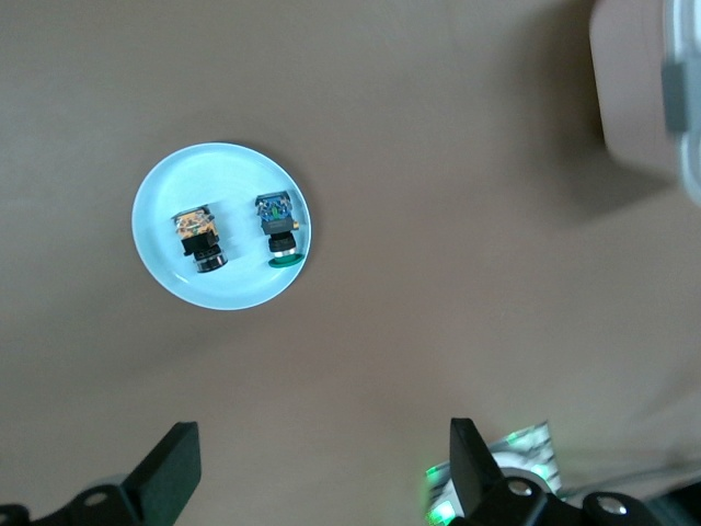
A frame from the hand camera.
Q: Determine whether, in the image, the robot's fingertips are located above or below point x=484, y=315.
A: The robot's fingertips appear below point x=484, y=315 in the image.
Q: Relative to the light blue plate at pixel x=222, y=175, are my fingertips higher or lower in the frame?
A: The fingertips are lower in the frame.
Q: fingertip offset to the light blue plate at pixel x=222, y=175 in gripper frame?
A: Move 12.9 cm left, 13.4 cm up and 29.5 cm forward.
